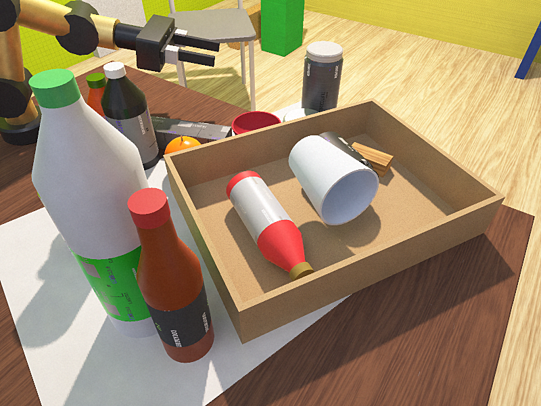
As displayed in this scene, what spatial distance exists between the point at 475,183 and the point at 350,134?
25.9 centimetres

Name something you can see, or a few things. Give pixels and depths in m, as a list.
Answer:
- jar (322, 76): 0.736 m
- bottle (268, 224): 0.517 m

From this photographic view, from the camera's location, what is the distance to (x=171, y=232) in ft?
1.063

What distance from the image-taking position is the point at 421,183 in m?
0.663

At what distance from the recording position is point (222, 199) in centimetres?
63.3

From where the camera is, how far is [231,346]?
459 millimetres

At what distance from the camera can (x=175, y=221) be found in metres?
0.602

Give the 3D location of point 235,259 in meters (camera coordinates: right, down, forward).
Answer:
(-0.049, 0.080, 0.547)

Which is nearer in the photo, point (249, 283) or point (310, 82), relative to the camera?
point (249, 283)

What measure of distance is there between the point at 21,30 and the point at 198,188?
2.428 meters

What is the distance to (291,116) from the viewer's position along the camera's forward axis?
0.755 metres

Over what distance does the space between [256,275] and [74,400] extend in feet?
0.820

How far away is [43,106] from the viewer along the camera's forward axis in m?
0.280

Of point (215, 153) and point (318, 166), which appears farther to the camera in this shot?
point (215, 153)

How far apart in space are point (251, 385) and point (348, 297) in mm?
166

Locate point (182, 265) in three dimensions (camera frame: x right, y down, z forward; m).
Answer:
(-0.078, 0.056, 0.346)

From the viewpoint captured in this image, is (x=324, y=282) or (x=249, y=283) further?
(x=249, y=283)

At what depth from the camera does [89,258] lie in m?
0.358
